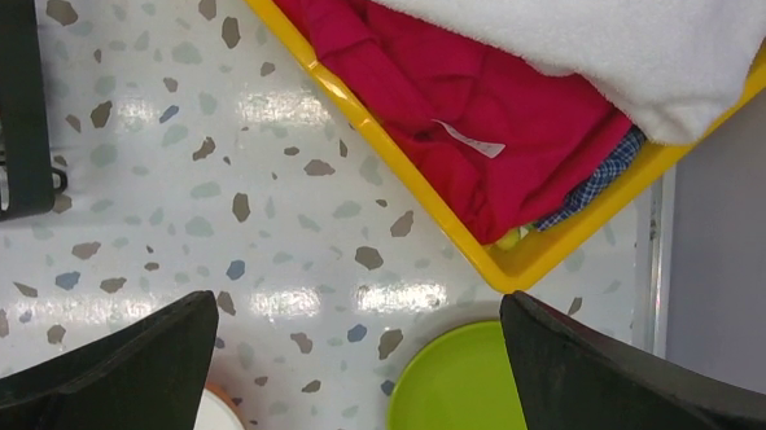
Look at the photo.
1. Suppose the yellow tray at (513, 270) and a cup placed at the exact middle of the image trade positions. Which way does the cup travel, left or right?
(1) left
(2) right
(2) right
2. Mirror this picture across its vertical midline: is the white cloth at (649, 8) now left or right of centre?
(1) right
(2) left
(2) left
